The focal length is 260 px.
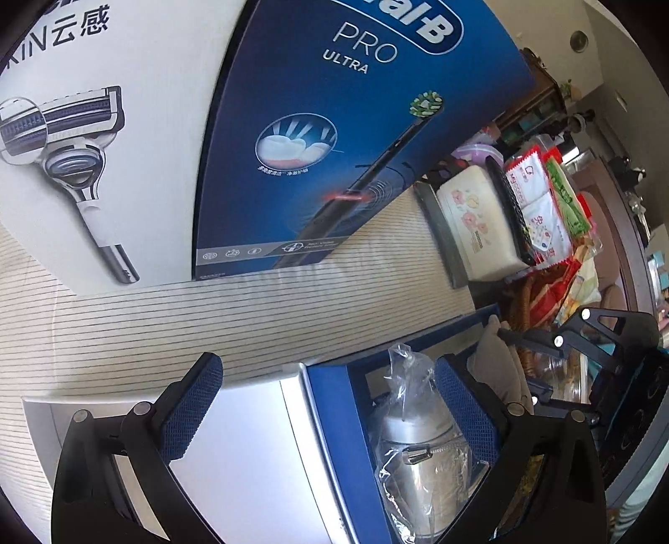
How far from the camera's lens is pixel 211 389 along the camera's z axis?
93mm

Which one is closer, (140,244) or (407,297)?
(140,244)

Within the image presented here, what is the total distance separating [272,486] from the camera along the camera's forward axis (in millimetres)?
145

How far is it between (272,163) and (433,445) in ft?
0.515

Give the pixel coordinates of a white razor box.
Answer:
[105,126]

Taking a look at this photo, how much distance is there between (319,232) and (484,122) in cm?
12.0

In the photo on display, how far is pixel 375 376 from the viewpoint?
130mm

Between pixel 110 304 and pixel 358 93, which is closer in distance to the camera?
pixel 358 93

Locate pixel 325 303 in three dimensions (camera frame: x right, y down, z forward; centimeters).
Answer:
(-0.3, 2.3, 22.7)

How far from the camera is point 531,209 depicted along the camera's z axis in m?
0.323

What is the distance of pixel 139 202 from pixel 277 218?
0.071m

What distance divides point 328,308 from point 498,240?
0.840 ft

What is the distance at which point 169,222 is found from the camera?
0.098m

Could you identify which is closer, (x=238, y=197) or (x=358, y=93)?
(x=358, y=93)

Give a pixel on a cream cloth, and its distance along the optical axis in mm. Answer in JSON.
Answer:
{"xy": [188, 318], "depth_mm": 166}

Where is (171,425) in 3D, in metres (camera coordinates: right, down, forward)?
(-0.051, 0.048, 0.062)

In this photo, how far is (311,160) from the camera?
0.093 meters

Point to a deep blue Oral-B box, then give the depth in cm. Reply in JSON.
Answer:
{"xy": [335, 159], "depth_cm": 9.7}

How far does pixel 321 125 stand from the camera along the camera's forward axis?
0.076 meters

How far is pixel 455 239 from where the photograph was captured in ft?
1.174
